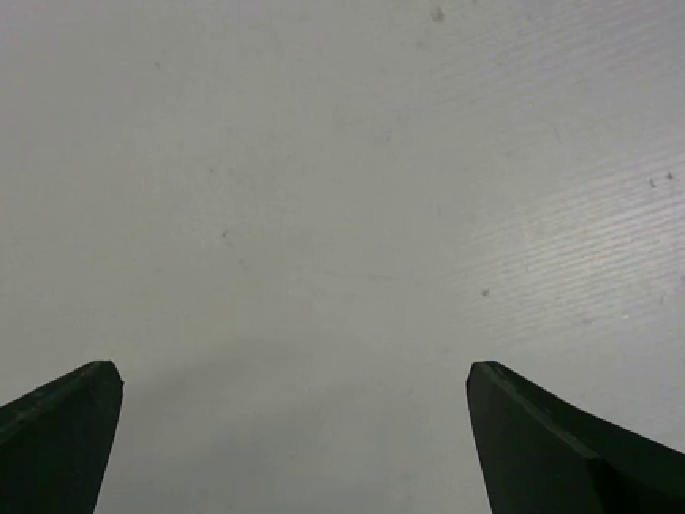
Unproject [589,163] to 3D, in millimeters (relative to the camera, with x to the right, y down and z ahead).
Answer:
(107, -40, 277)

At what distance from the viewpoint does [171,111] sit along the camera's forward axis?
0.299 metres

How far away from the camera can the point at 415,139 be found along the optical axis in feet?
0.940

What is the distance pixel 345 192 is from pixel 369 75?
0.055m

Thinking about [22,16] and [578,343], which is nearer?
[578,343]

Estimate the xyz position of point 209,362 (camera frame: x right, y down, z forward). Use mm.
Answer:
(-62, 50, 284)

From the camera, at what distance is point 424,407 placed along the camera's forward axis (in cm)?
27.2

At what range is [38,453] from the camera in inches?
4.03

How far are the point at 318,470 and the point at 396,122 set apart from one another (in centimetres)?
16.2

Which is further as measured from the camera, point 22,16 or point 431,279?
point 22,16

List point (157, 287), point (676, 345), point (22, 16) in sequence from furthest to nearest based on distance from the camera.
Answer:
point (22, 16) → point (157, 287) → point (676, 345)

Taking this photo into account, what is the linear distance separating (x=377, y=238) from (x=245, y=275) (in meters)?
0.063

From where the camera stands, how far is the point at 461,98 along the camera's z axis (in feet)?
0.940

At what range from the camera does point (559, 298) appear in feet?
0.891

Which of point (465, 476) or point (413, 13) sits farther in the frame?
point (413, 13)

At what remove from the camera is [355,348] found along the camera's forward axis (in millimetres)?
278

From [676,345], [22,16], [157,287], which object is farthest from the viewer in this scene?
[22,16]

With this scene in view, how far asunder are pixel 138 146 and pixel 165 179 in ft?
0.071

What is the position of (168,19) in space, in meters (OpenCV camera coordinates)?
(-0.085, -0.115, 0.305)

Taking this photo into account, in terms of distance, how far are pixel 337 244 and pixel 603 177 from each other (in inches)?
4.70

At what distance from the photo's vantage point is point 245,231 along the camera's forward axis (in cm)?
28.9

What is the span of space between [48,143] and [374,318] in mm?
182

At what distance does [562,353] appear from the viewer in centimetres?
26.8
